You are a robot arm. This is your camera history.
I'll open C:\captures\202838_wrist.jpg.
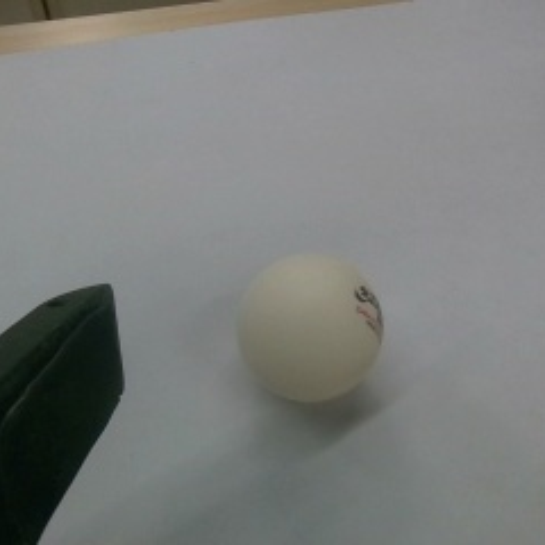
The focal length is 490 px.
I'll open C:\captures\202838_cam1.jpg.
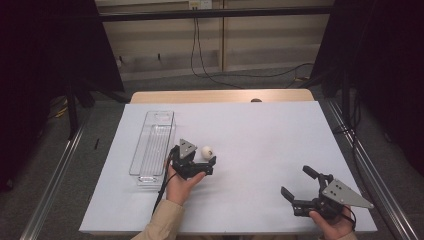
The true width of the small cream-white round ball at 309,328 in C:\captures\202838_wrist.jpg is 3.7 centimetres.
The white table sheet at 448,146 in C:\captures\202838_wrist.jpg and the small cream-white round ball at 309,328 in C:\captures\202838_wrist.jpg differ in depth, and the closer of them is the small cream-white round ball.
